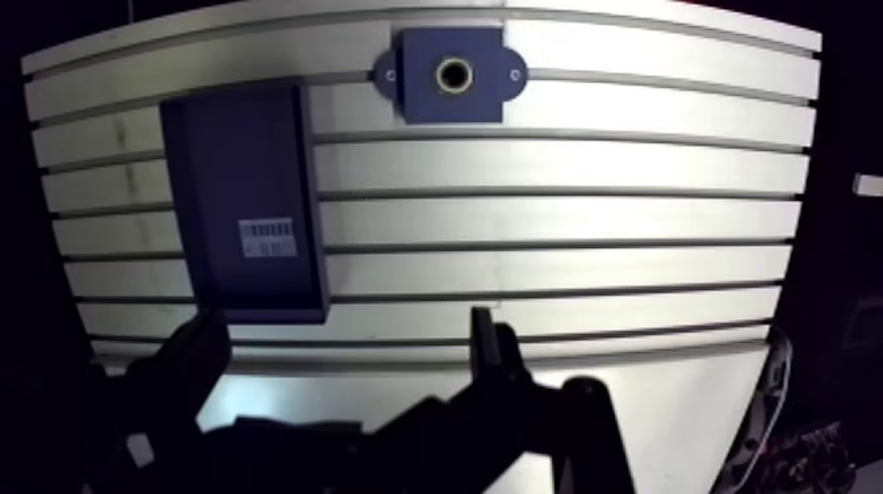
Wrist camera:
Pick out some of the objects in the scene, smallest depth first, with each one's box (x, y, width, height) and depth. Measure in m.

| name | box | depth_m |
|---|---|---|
| blue block with hole | [373, 28, 155, 96] | 0.356 |
| dark blue tray | [160, 84, 168, 239] | 0.400 |

